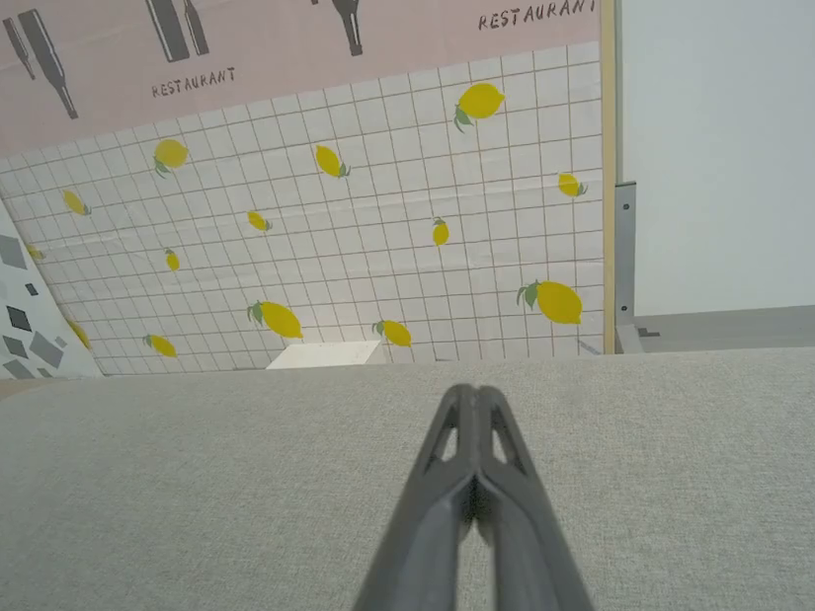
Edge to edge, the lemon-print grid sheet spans 0.467m.
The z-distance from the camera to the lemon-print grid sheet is 0.896m.
